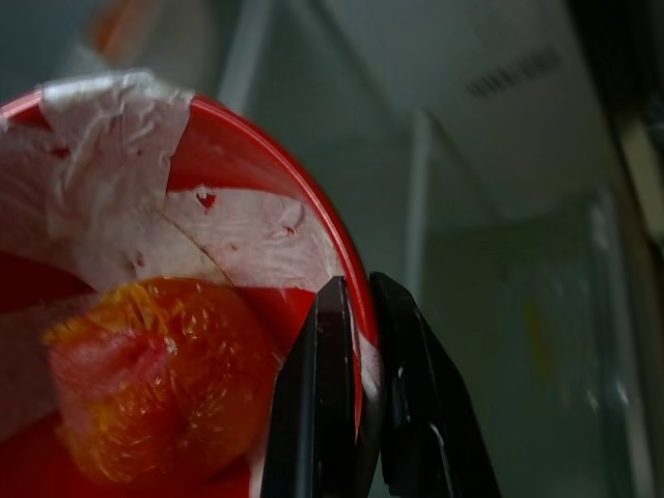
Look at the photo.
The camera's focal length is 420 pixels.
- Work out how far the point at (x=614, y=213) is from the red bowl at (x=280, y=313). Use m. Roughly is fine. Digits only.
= 0.45
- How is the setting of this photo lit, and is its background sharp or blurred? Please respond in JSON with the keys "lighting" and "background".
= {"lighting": "dim", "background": "blurred"}
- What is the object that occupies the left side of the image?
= It is a round red container with pieces of whitish tape or similar material stuck to it.
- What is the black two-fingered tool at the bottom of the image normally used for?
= It is normally used for gripping and holding objects.
